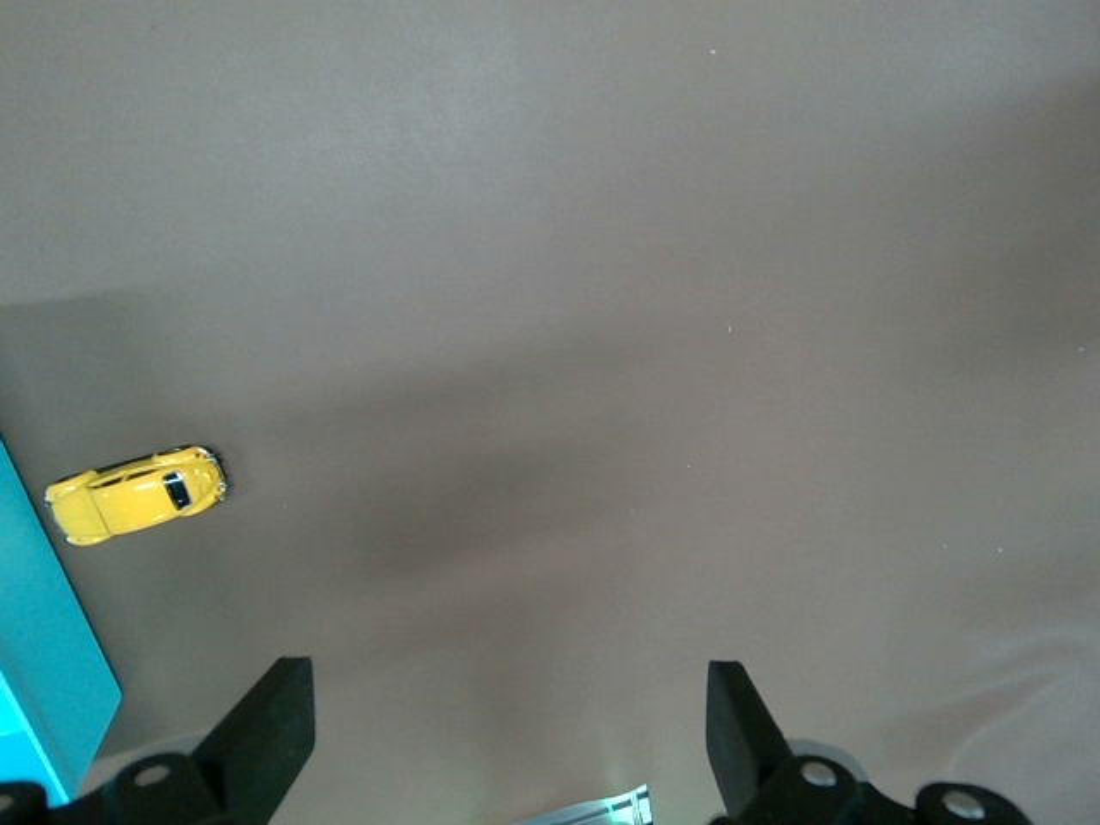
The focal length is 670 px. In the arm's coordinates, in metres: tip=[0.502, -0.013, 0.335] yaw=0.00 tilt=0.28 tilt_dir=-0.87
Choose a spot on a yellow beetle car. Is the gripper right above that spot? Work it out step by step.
Yellow beetle car: pixel (146, 490)
Spot straight below the gripper: (453, 370)
Offset right in the image ~ -0.208 m
Offset up in the image ~ -0.060 m
Image right, in the arm's axes = (cos(yaw), sin(yaw)) = (cos(0.00), sin(0.00)) = (1.000, 0.000)
Image up, in the arm's axes = (-sin(yaw), cos(yaw)) = (0.000, 1.000)
Move = offset right * image right + offset up * image up = -0.208 * (1.000, 0.000) + (-0.060) * (0.000, 1.000) = (-0.208, -0.060) m
Goal = tip + move = (0.502, -0.013) + (-0.208, -0.060) = (0.294, -0.073) m
Distance to move = sqrt((-0.208)**2 + (-0.060)**2) = 0.216 m
Lined up (within 0.02 m)? 0.216 >= 0.02, so no
